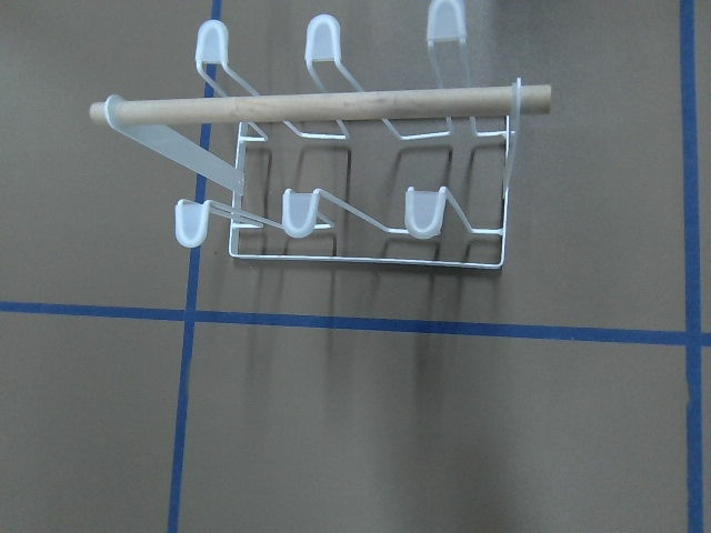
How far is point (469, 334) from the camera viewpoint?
399 millimetres

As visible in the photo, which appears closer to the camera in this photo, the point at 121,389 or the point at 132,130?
the point at 132,130

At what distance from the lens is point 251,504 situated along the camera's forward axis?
42.4cm

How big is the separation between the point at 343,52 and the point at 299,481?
36.4 cm

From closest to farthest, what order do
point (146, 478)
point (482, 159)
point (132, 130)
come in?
point (132, 130) → point (482, 159) → point (146, 478)

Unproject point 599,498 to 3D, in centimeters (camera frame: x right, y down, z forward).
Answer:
(17.4, 16.7, 36.7)

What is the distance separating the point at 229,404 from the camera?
438mm

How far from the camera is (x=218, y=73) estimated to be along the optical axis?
0.475 metres

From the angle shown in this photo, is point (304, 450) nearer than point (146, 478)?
Yes

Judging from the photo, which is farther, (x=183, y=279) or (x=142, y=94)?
(x=142, y=94)

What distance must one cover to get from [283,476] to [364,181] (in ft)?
0.829

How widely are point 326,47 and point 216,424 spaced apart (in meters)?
0.318

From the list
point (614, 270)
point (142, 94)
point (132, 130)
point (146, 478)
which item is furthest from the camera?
point (142, 94)

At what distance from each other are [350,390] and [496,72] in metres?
0.283

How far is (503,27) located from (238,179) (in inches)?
10.00

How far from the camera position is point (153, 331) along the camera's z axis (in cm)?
46.2

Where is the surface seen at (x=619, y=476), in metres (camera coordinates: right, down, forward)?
(0.187, 0.152, 0.366)

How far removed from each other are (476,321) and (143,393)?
0.973 feet

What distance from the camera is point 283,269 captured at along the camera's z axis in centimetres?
43.9

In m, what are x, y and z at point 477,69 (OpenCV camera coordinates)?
(0.098, -0.160, 0.420)

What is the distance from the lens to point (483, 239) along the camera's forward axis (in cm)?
40.1

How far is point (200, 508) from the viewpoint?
434 millimetres

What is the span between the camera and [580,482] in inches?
14.61
